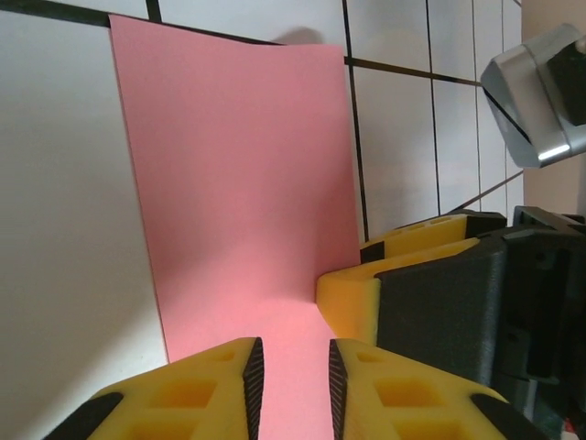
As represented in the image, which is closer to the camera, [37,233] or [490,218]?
[37,233]

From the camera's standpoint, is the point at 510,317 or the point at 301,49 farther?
the point at 301,49

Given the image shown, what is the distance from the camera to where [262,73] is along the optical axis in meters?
0.132

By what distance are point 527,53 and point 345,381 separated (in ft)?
0.374

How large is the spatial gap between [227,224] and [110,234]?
38 millimetres

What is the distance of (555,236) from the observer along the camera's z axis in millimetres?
105

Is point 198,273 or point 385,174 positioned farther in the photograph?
point 385,174

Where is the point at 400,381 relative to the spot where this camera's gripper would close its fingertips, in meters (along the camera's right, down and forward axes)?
(0.020, -0.003, -0.023)

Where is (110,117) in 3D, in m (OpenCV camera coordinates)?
(-0.048, -0.027, 0.095)

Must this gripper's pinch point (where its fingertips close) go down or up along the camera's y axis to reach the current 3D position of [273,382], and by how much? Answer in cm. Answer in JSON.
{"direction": "down", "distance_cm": 2.9}

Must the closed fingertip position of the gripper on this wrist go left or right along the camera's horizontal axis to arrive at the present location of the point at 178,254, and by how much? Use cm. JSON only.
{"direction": "left", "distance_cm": 3.6}

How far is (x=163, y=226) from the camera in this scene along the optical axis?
10.6cm

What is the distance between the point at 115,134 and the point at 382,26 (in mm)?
162

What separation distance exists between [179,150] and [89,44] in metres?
0.035

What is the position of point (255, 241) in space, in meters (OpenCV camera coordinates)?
(-0.013, 0.007, 0.131)

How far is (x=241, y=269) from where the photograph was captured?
0.418 ft

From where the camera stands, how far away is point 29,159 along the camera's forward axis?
82mm

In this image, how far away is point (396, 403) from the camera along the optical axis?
0.239ft

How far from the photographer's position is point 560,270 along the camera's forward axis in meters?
0.104

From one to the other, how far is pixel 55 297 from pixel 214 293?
0.152 feet

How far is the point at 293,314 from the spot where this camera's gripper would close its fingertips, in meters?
0.054

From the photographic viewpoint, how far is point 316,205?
15.2 cm

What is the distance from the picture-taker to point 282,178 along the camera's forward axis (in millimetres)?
139

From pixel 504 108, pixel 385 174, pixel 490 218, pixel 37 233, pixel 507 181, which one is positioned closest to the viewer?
pixel 37 233

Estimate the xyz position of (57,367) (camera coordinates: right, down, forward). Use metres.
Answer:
(-0.057, 0.035, 0.087)

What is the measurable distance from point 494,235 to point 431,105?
6.05 inches

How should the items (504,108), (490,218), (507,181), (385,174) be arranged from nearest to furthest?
(504,108) < (490,218) < (385,174) < (507,181)
